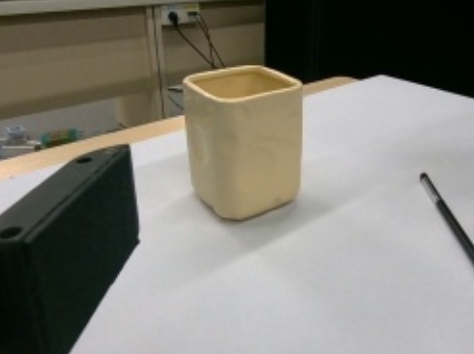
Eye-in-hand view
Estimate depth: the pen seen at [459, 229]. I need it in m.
0.333 m
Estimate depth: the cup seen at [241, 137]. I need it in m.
0.312 m
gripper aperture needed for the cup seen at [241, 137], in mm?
95 mm
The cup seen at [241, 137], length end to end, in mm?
137 mm
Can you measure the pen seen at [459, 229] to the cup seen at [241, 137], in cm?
18.8 cm
